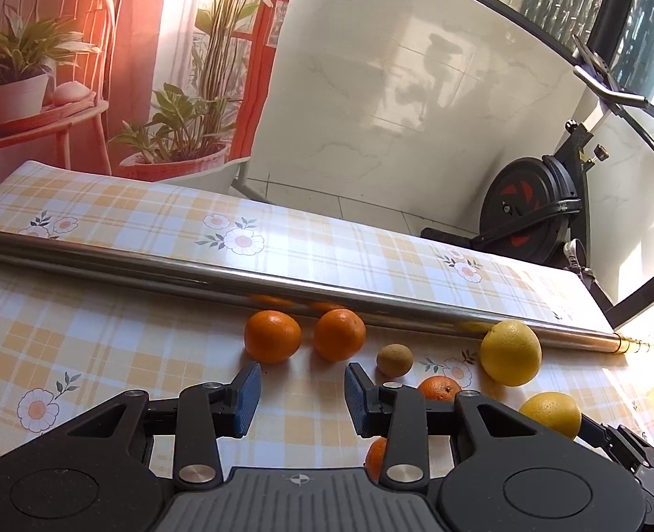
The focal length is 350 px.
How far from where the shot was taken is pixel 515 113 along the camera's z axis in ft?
4.086

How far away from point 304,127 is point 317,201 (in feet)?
1.009

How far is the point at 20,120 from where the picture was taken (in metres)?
0.453

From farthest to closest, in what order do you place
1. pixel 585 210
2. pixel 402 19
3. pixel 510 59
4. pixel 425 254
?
pixel 510 59 > pixel 402 19 > pixel 585 210 > pixel 425 254

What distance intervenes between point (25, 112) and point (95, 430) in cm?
74.6

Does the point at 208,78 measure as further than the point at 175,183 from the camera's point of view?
No

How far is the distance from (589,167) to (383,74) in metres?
0.793

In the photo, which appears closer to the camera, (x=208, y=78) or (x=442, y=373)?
(x=442, y=373)

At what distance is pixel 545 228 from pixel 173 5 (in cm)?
126.1

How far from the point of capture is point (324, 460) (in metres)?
0.197

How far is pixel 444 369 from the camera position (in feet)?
0.931

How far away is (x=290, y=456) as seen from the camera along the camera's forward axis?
19.2cm

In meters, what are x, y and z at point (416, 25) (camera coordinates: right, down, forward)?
(0.335, -0.864, 1.024)

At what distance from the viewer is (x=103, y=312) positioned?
8.67 inches

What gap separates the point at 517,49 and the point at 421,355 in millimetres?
1404

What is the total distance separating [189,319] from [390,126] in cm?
125.1

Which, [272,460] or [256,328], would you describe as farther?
[256,328]

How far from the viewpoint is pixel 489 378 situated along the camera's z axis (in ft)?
0.953

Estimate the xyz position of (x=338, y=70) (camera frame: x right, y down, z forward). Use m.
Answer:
(0.052, -0.699, 1.121)

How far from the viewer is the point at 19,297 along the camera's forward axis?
197 mm

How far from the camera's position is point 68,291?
0.723ft

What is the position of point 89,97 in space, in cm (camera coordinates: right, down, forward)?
(-49.7, -37.4, 56.5)

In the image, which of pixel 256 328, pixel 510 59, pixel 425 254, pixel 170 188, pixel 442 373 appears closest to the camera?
pixel 256 328
